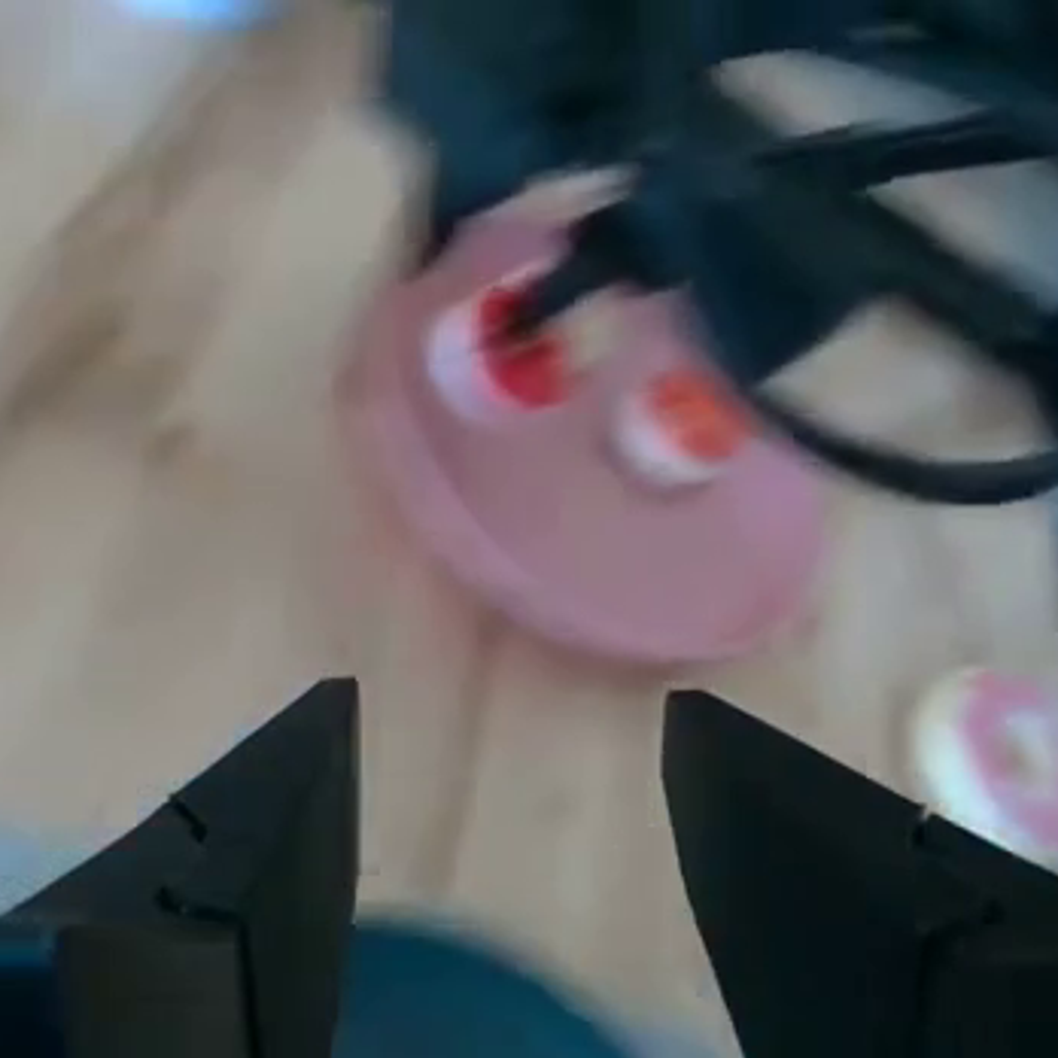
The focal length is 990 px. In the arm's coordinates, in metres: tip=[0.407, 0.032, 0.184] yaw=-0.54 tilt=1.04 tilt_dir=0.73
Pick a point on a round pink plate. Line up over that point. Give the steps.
Round pink plate: pixel (655, 576)
Going straight down, the gripper lands at: (167, 1004)
Offset right in the image: about 0.154 m
Offset up in the image: about 0.159 m
Image right, in the arm's axes = (cos(yaw), sin(yaw)) = (cos(-0.54), sin(-0.54)) = (0.858, -0.514)
Image up, in the arm's axes = (-sin(yaw), cos(yaw)) = (0.514, 0.858)
Move = offset right * image right + offset up * image up = 0.154 * (0.858, -0.514) + 0.159 * (0.514, 0.858) = (0.214, 0.057) m
Target = tip + move = (0.407, 0.032) + (0.214, 0.057) = (0.621, 0.089) m
Length of the move = sqrt(0.214^2 + 0.057^2) = 0.221 m
Lined up to begin with (within 0.02 m)? 0.221 >= 0.02, so no
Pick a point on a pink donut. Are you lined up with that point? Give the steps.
Pink donut: pixel (1007, 764)
Going straight down, the gripper lands at: (167, 1004)
Offset right in the image: about 0.303 m
Offset up in the image: about 0.106 m
Image right, in the arm's axes = (cos(yaw), sin(yaw)) = (cos(-0.54), sin(-0.54)) = (0.858, -0.514)
Image up, in the arm's axes = (-sin(yaw), cos(yaw)) = (0.514, 0.858)
Move = offset right * image right + offset up * image up = 0.303 * (0.858, -0.514) + 0.106 * (0.514, 0.858) = (0.314, -0.065) m
Target = tip + move = (0.407, 0.032) + (0.314, -0.065) = (0.721, -0.033) m
Length of the move = sqrt(0.314^2 + (-0.065)^2) = 0.321 m
Lined up (within 0.02 m)? 0.321 >= 0.02, so no
